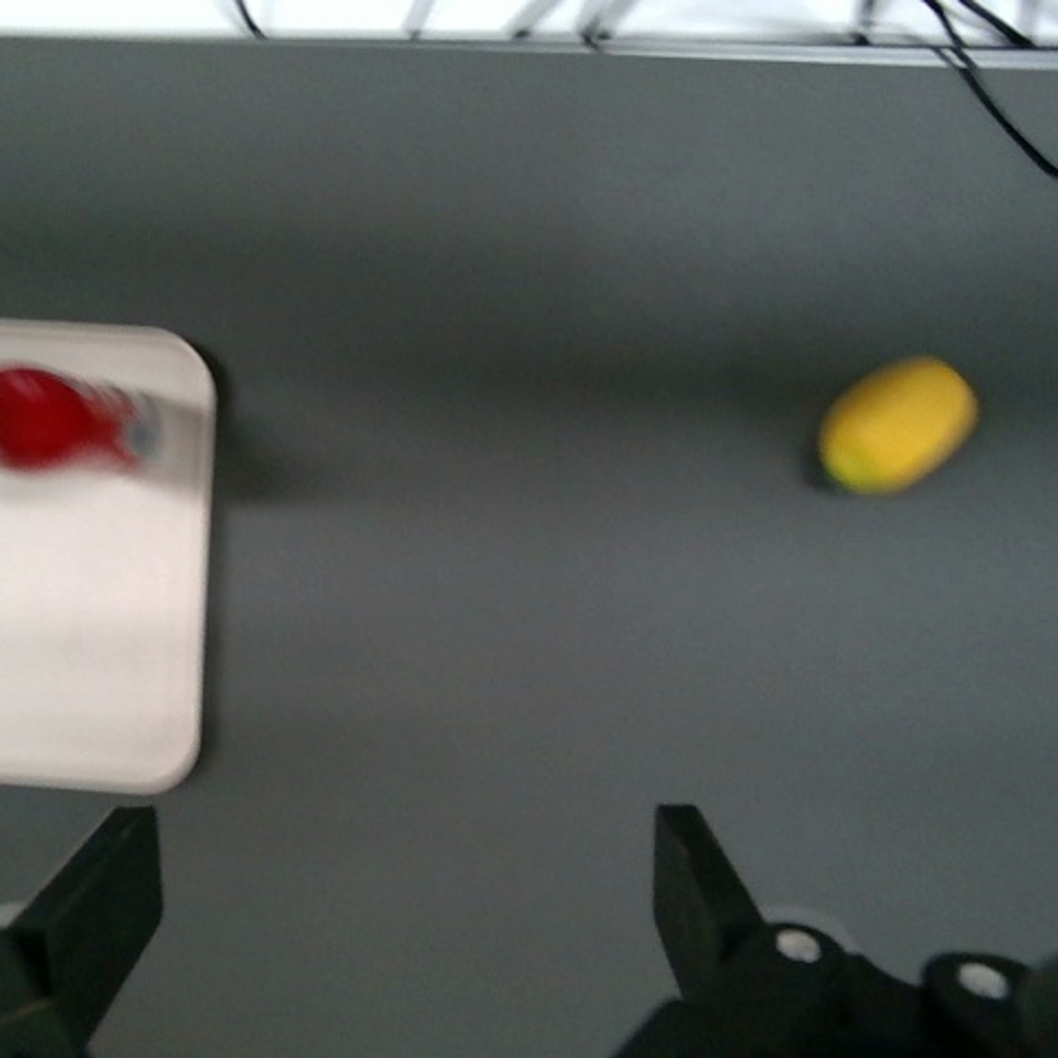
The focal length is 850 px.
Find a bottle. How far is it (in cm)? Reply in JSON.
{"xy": [27, 417], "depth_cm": 34.9}
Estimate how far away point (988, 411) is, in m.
0.491
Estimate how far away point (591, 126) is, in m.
0.482
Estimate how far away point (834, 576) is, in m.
0.496
